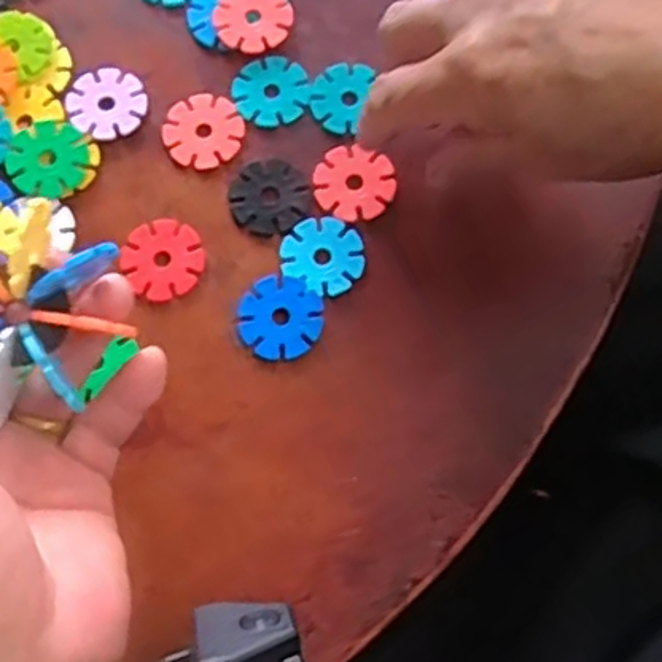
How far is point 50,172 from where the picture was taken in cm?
35.1

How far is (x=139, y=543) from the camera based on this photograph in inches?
12.54

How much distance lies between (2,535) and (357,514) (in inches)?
5.20

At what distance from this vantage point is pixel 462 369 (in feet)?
1.113

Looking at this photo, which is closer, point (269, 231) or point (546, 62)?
point (546, 62)

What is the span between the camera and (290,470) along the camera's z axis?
0.327 meters

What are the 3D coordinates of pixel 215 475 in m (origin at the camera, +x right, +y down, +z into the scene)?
(-0.042, 0.052, 0.327)

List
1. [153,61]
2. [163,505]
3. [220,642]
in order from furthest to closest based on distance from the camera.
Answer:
[153,61], [163,505], [220,642]

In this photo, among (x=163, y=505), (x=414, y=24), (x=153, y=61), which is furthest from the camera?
(x=153, y=61)

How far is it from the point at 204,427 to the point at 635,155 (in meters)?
0.175

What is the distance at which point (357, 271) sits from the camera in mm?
345

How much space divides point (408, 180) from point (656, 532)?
15.8 cm

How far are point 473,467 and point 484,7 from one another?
160mm

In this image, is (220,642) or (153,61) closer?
(220,642)

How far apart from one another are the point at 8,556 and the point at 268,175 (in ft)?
0.598

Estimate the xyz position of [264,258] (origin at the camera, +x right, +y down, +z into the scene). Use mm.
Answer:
(-26, -28, 347)

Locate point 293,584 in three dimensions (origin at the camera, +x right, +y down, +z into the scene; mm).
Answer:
(-13, 88, 316)

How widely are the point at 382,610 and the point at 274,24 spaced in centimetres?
23.2

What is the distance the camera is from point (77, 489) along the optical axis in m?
0.285

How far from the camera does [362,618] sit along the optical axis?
1.031 ft

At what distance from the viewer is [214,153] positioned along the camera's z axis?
14.06 inches

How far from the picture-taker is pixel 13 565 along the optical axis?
0.749ft
